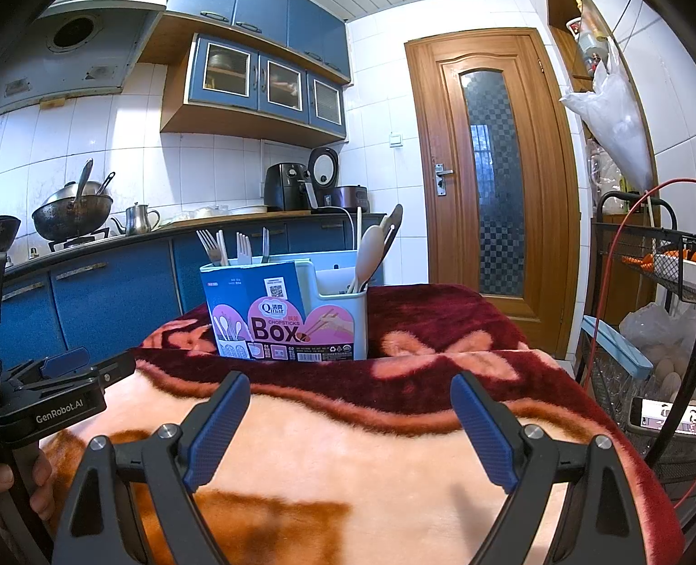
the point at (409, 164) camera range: 1.5 meters.
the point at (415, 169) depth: 1.5 meters.
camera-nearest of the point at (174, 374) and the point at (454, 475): The point at (454, 475).
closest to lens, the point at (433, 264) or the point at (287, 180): The point at (287, 180).
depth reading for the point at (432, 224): 1.5 meters.
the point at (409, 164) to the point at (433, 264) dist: 0.6 meters.
